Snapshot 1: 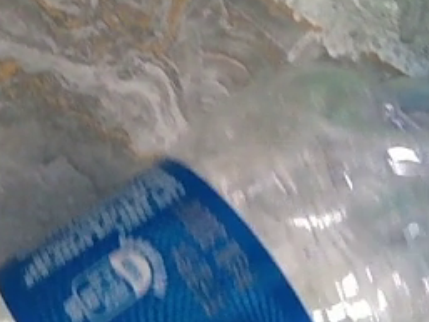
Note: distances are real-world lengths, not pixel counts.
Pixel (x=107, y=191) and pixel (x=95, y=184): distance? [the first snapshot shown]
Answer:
~4 mm
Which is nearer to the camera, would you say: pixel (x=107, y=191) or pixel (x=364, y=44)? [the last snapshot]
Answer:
It looks like pixel (x=107, y=191) is nearer.
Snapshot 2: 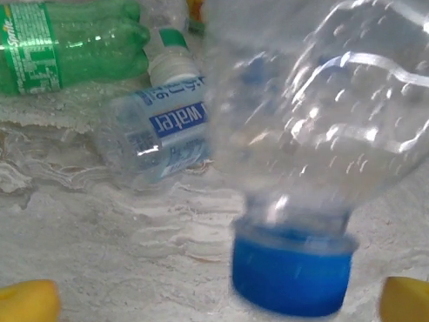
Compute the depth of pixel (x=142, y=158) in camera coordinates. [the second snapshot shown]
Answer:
Depth: 215 mm.
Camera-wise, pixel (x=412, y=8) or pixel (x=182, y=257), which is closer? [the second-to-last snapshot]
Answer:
Going with pixel (x=182, y=257).
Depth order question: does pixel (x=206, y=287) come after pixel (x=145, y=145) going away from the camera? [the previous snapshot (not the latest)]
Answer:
Nope
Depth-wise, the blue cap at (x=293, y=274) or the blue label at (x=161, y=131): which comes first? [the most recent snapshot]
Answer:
The blue cap, it seems.
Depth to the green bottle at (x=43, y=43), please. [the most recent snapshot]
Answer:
Close to 223 mm.
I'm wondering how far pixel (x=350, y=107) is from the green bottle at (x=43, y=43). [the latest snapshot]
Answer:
I get 219 mm.
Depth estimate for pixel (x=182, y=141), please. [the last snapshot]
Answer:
I'd estimate 229 mm.
